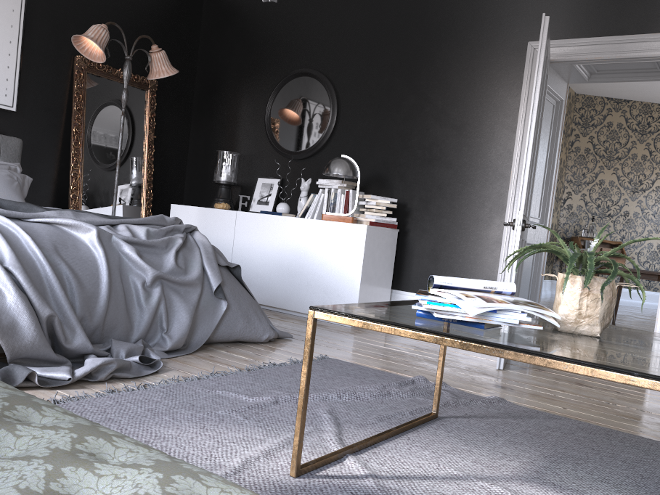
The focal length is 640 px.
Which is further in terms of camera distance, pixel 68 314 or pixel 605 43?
pixel 605 43

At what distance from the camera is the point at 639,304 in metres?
12.4

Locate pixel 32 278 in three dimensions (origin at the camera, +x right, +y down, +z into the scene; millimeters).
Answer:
(-1420, 148, 3076)

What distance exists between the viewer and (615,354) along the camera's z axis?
1.75 m

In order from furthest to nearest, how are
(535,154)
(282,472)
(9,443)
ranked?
1. (535,154)
2. (282,472)
3. (9,443)

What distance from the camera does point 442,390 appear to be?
3495 millimetres

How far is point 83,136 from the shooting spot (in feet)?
20.6

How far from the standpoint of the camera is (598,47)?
5.03 metres

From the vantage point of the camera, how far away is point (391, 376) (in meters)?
3.73

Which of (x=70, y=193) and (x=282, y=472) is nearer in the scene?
(x=282, y=472)

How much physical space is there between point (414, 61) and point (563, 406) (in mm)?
3583

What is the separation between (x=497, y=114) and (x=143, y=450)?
498 cm

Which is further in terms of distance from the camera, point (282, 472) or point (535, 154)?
point (535, 154)

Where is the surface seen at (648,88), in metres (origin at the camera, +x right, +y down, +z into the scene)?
(5.61, -2.79, 11.39)

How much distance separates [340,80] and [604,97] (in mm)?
7913

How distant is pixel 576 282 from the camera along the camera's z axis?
209 centimetres

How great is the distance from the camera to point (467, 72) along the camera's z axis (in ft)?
18.5

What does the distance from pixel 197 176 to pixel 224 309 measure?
12.2ft

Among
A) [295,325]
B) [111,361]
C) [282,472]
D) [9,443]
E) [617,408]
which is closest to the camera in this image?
[9,443]

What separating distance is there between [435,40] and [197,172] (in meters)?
3.11

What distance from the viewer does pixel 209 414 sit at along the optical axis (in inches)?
103

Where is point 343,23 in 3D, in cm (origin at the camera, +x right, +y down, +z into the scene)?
(14, -220, 639)

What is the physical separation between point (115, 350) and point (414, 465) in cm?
172
